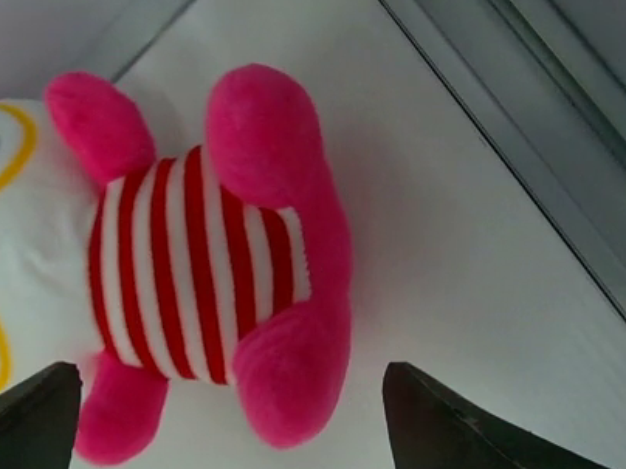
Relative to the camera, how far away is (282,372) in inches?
6.78

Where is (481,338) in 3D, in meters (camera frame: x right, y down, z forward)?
(0.058, 0.037, 0.217)

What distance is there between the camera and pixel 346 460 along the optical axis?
0.232 m

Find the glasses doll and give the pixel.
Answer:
(123, 277)

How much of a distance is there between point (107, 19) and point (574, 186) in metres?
0.209

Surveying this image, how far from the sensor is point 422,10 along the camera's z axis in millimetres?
229

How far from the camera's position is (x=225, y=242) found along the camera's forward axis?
0.180 metres

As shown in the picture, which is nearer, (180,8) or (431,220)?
(431,220)

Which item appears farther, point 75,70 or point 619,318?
point 75,70

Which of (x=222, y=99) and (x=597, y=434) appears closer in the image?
(x=222, y=99)

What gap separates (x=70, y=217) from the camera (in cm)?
18.5

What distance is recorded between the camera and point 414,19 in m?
0.228

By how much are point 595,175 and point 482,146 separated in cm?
3.8

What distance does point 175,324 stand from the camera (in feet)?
0.606

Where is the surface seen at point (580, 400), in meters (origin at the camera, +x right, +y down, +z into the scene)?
(0.089, 0.055, 0.207)

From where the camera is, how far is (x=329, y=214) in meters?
0.185

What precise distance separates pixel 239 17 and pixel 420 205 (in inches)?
4.06

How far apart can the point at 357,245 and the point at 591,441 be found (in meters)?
0.103
